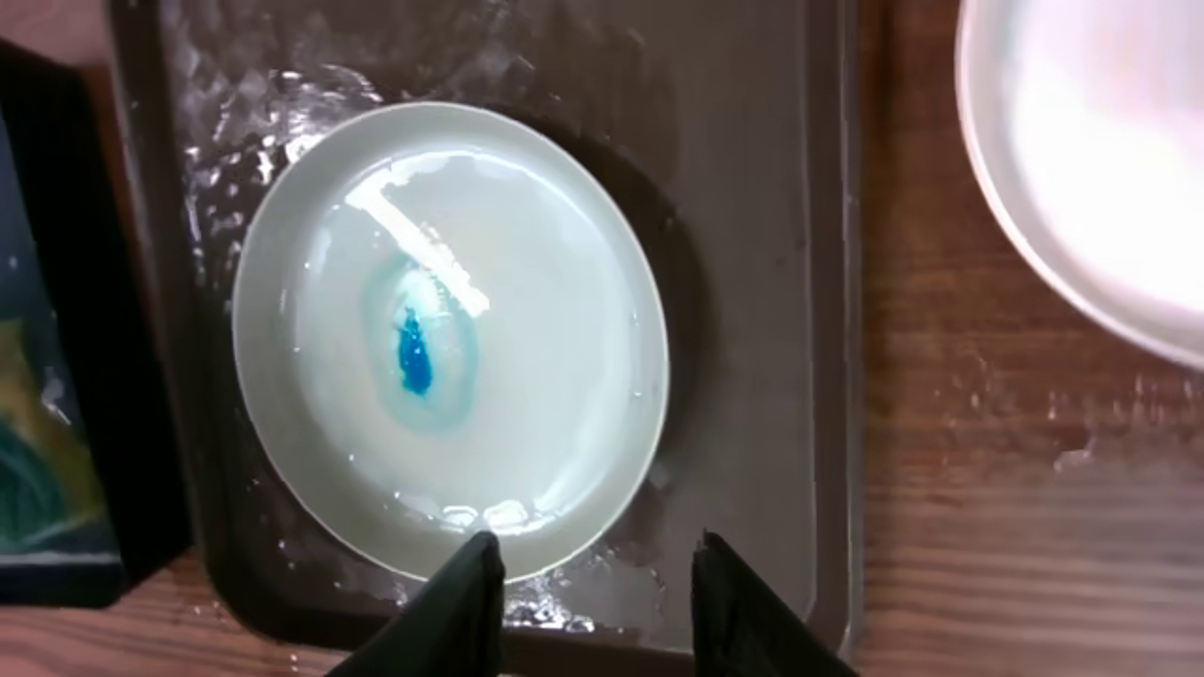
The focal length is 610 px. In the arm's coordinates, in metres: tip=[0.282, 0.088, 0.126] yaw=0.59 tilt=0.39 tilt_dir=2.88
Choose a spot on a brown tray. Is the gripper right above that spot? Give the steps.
Brown tray: at (691, 93)
Spot straight below the gripper: (697, 382)
Offset right in the picture ≈ -0.004 m
Offset up in the picture ≈ 0.102 m
Picture right, in the arm's axes = (cos(yaw), sin(yaw)) = (cos(0.59), sin(0.59)) = (0.831, 0.556)
Picture up, in the arm's axes = (-sin(yaw), cos(yaw)) = (-0.556, 0.831)
Move = offset right × picture right + offset up × picture up = -0.004 × (0.831, 0.556) + 0.102 × (-0.556, 0.831) = (-0.060, 0.083) m
Goal = tip + move = (0.282, 0.088) + (-0.060, 0.083) = (0.222, 0.171) m
Distance to move = √((-0.060)² + 0.083²) = 0.102 m
Lined up (within 0.02 m)? 0.102 ≥ 0.02, so no
